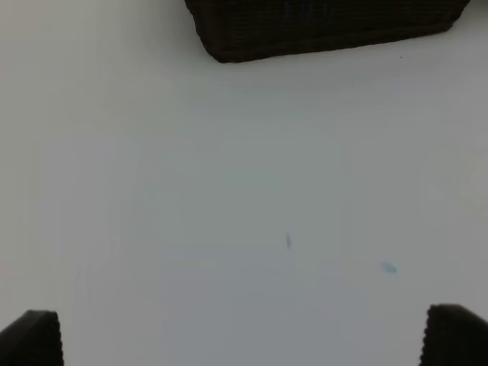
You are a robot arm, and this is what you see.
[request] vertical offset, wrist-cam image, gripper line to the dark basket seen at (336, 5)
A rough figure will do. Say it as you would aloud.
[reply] Up: three centimetres
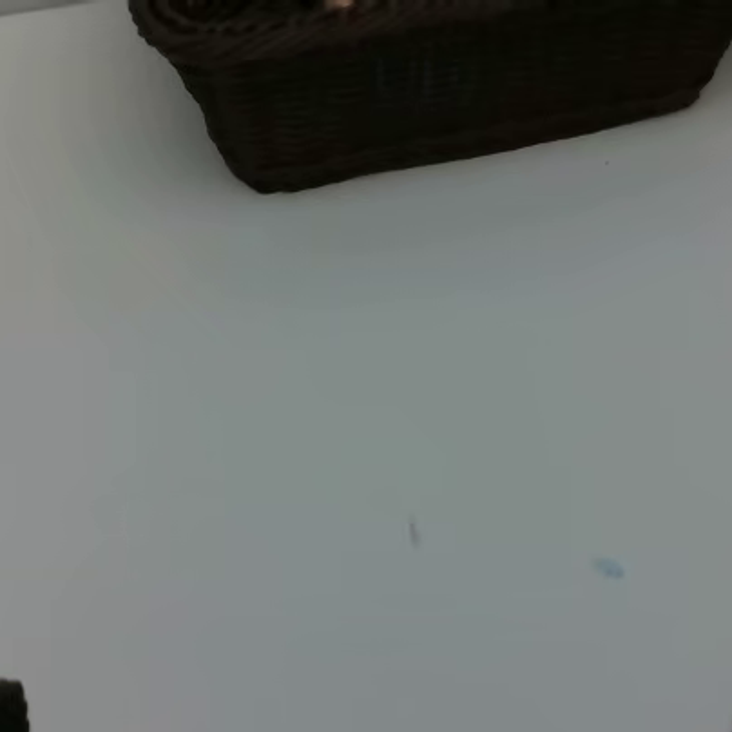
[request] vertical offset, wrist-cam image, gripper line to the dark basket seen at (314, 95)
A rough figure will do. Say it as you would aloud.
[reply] Up: three centimetres
